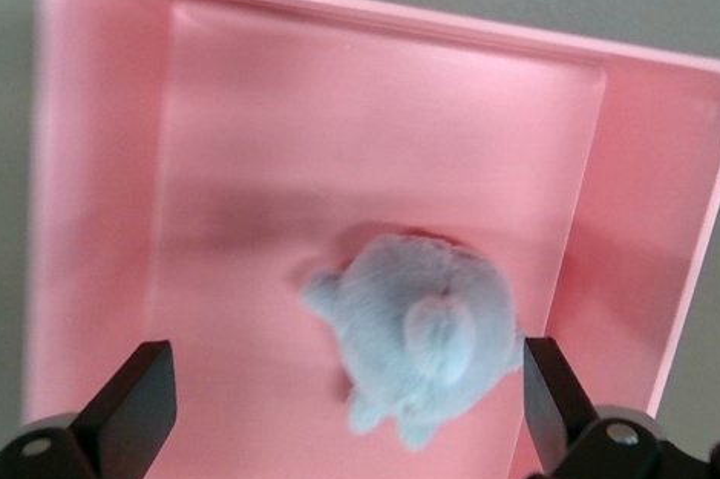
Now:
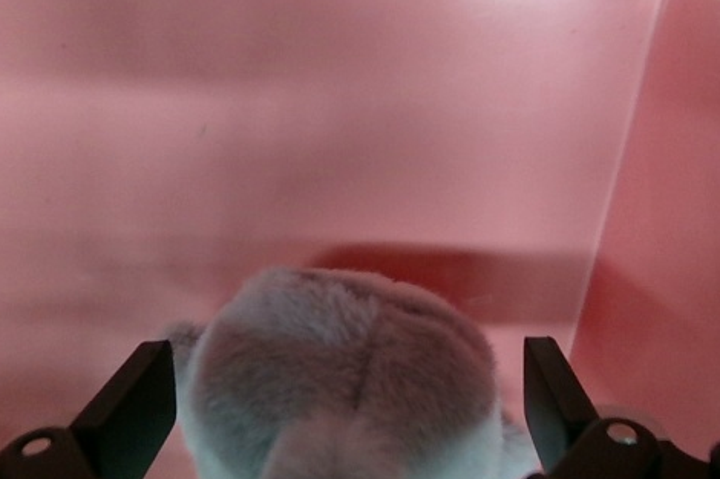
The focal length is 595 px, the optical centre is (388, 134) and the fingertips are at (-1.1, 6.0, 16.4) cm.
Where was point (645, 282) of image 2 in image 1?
[602, 231]
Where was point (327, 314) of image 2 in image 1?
[424, 256]
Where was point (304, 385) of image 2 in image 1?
[418, 287]
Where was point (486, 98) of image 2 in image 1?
[506, 137]
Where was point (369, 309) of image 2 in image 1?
[446, 255]
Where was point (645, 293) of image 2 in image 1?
[600, 237]
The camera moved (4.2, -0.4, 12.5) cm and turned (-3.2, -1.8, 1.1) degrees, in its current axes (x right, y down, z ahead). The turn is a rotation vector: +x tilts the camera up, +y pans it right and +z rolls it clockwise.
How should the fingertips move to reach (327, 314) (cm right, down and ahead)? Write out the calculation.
In image 1: (424, 256)
Lens distortion: small
Corrected for the turn = (424, 256) rotated by (3.2, 1.8, -1.1) degrees = (444, 221)
Disparity in x = 444 - 327 = 117 px
Pixels from centre = 444 - 388 = 56 px
Depth = (focal length · move right - pixels from centre · move ahead) / disparity = (595 · 4.2 - 56 · 12.5) / 117 = (2499 - 700) / 117 = 1799 / 117 = 15.4 cm
Right of the camera = (x - centre x) · depth / focal length = (327 - 388) · 15.4 / 595 = -1.6 cm
Down from the camera = (y - centre y) · depth / focal length = (314 - 134) · 15.4 / 595 = 4.7 cm
From the fingertips = (right, down, depth) - fingertips = (-1.6, 4.7, 15.4) - (-1.1, 6.0, 16.4) = (-0.5, -1.3, -1.0) cm
Is that point where the fingertips would close? maybe
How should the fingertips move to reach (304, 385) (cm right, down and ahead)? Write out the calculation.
In image 1: (418, 287)
Lens distortion: small
Corrected for the turn = (418, 287) rotated by (3.2, 1.8, -1.1) degrees = (439, 252)
Disparity in x = 439 - 304 = 135 px
Pixels from centre = 439 - 388 = 51 px
Depth = (focal length · move right - pixels from centre · move ahead) / disparity = (595 · 4.2 - 51 · 12.5) / 135 = (2499 - 637.5) / 135 = 1861.5 / 135 = 13.8 cm
Right of the camera = (x - centre x) · depth / focal length = (304 - 388) · 13.8 / 595 = -1.9 cm
Down from the camera = (y - centre y) · depth / focal length = (385 - 134) · 13.8 / 595 = 5.8 cm
From the fingertips = (right, down, depth) - fingertips = (-1.9, 5.8, 13.8) - (-1.1, 6.0, 16.4) = (-0.8, -0.2, -2.6) cm
Is that point where the fingertips would close? maybe
